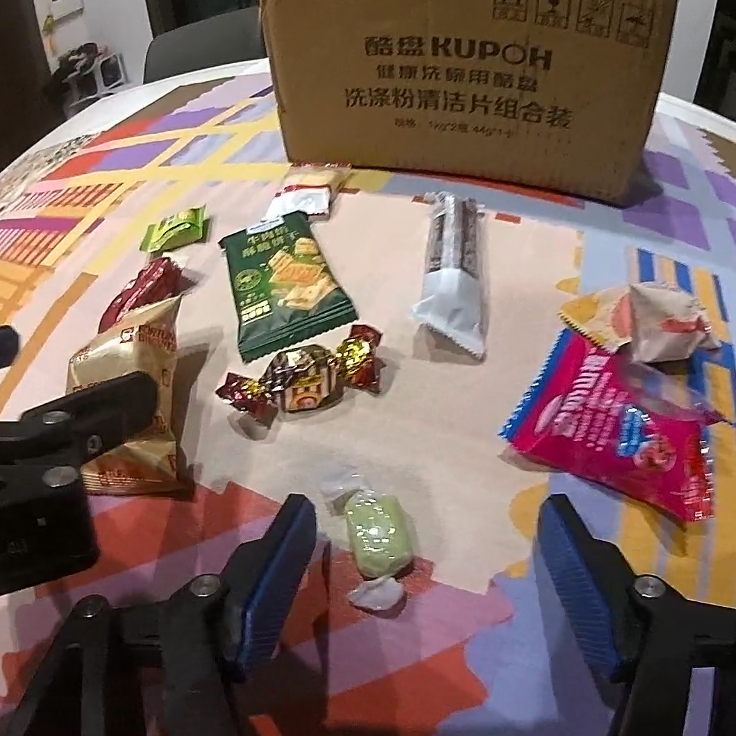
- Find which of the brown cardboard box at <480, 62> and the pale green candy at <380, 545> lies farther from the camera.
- The brown cardboard box.
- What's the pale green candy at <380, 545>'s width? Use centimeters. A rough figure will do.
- Approximately 2 centimeters.
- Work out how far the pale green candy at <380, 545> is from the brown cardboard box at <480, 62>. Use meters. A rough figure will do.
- Approximately 0.23 meters.
